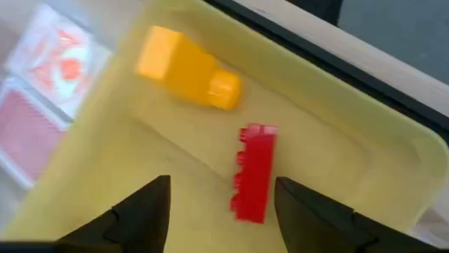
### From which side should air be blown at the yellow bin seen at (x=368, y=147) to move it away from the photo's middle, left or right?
Left

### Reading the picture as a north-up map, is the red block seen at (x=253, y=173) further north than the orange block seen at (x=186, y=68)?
No

